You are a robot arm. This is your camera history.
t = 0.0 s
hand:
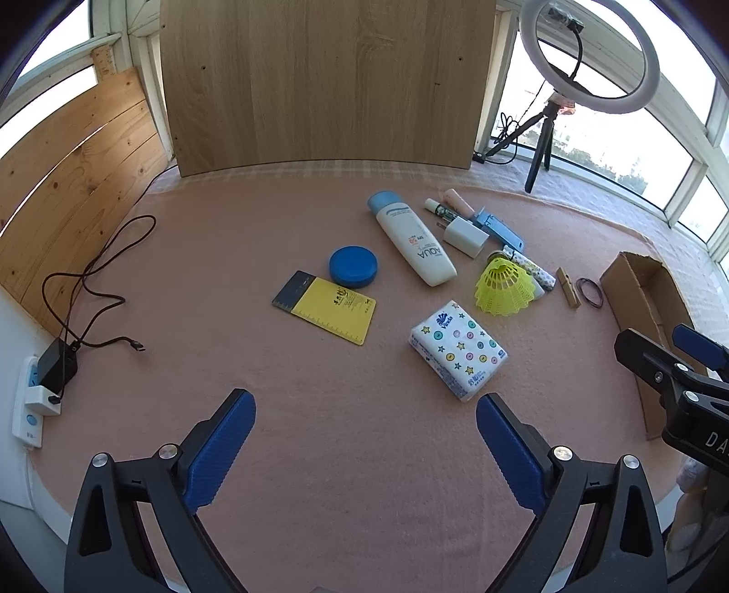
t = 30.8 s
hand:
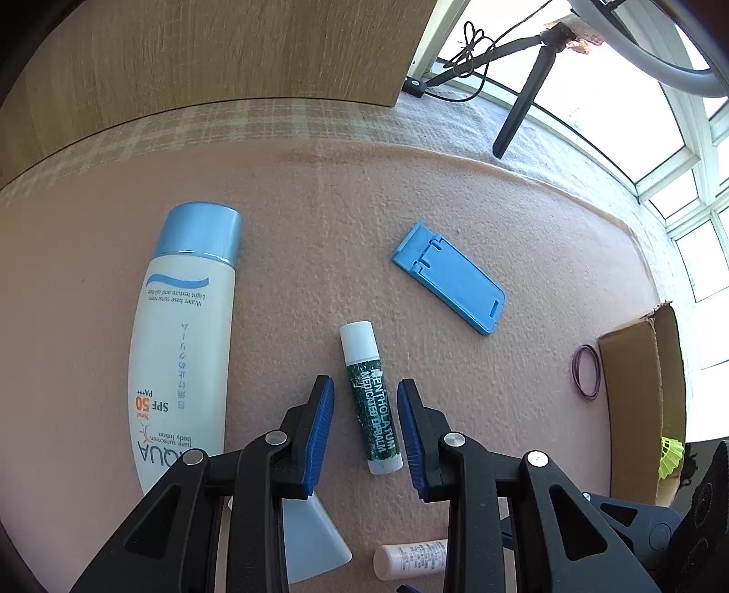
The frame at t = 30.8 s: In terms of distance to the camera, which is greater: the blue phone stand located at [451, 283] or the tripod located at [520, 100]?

tripod

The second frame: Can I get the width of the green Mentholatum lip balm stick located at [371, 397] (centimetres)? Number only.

1.4

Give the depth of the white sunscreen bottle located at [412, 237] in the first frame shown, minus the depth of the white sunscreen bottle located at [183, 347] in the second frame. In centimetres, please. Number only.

20.2

